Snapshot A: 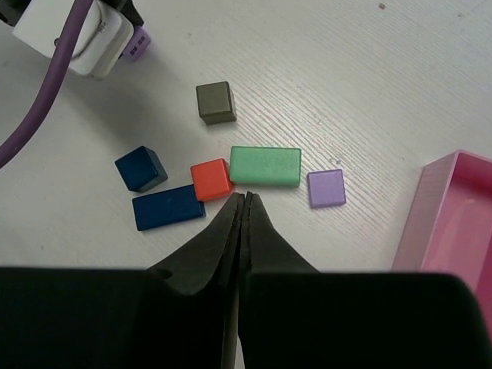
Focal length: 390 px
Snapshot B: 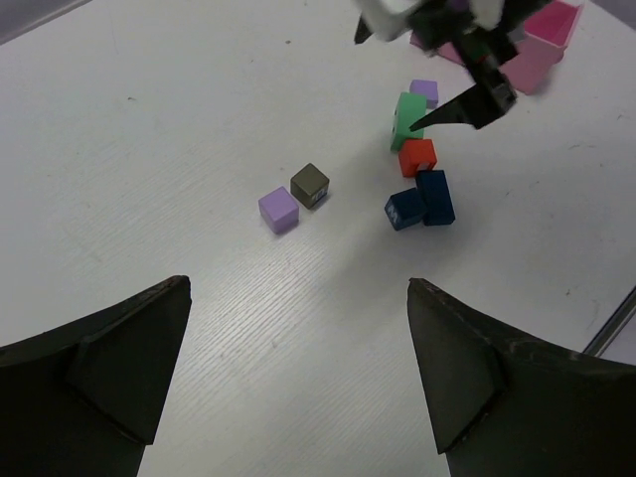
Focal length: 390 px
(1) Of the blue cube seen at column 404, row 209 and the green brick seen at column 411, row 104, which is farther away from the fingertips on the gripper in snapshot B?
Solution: the green brick
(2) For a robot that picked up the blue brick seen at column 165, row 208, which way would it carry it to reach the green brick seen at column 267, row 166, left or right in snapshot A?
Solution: right
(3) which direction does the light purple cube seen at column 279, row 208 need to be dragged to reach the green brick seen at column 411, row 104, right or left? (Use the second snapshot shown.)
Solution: right
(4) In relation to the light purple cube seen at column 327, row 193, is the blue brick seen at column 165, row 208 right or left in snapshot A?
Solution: left
